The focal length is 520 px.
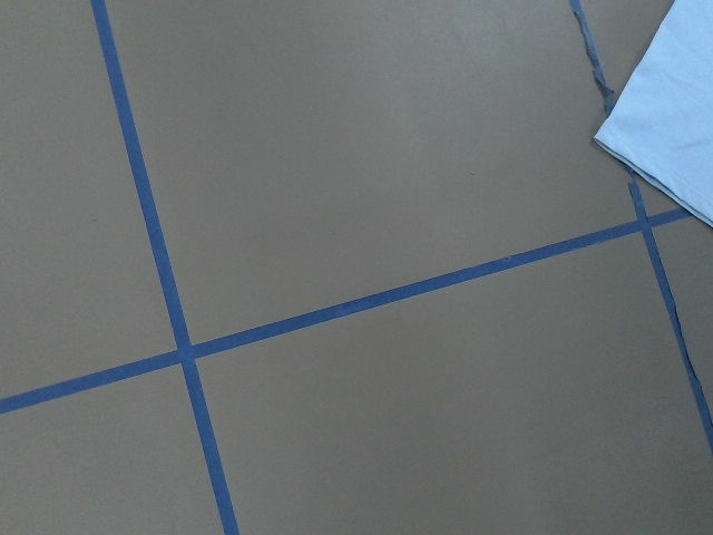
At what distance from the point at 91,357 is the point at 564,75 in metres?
0.452

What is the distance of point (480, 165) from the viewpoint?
0.438 metres

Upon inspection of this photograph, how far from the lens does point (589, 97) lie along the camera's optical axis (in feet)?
1.517

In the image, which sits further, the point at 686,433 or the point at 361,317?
the point at 686,433

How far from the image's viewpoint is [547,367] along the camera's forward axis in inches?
16.87

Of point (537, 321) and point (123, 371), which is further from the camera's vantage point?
point (537, 321)

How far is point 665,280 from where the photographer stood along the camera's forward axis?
1.492 feet

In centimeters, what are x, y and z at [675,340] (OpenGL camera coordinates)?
(27.7, -6.1, -45.0)

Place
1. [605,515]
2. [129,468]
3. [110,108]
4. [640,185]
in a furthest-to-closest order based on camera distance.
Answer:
[640,185], [605,515], [110,108], [129,468]

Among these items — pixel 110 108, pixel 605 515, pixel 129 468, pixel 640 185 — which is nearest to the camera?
pixel 129 468

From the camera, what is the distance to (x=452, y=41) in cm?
44.6

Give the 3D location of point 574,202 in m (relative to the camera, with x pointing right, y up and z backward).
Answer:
(0.188, 0.059, -0.448)

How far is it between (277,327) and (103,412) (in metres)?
0.137

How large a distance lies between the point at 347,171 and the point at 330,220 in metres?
0.043

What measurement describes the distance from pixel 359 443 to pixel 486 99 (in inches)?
11.94

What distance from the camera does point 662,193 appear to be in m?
0.463

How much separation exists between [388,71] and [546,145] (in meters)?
0.151

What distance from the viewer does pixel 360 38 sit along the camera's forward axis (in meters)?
0.432

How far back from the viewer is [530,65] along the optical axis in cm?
45.6

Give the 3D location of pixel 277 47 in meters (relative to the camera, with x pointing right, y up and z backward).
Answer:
(-0.064, 0.181, -0.420)

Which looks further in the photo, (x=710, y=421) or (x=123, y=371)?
(x=710, y=421)

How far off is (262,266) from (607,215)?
0.985 ft

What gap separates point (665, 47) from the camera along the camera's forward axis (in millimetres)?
481
